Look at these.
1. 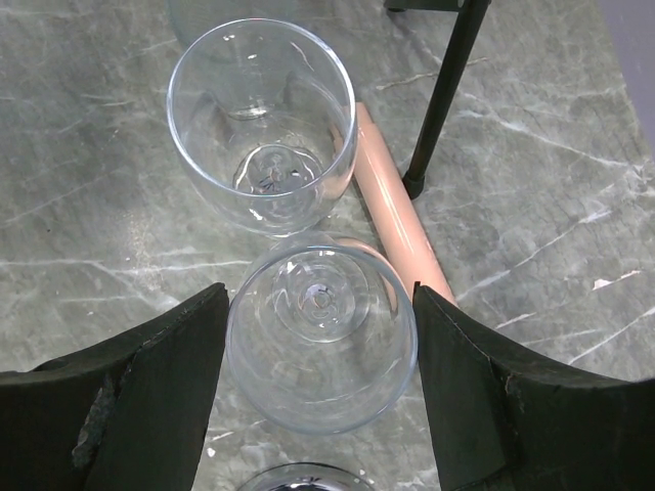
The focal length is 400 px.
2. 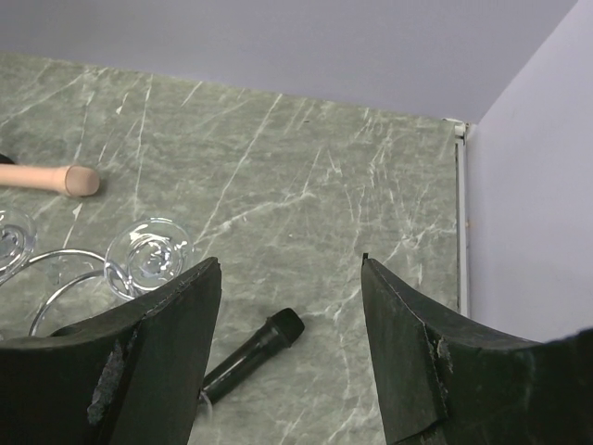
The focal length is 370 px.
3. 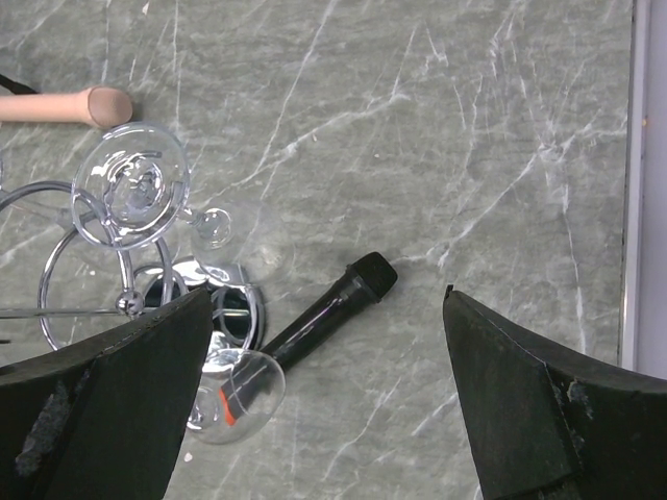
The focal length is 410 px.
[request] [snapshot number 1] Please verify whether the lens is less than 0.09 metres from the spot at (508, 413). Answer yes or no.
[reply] Yes.
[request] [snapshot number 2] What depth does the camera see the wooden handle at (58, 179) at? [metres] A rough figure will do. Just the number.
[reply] 0.53
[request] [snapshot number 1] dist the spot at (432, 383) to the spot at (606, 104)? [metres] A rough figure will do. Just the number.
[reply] 0.37
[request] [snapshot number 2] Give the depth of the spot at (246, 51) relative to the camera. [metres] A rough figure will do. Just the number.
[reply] 0.60
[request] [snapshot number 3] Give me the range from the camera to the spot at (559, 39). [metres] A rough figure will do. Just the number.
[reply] 0.46
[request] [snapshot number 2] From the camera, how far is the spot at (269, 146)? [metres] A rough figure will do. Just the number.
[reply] 0.63
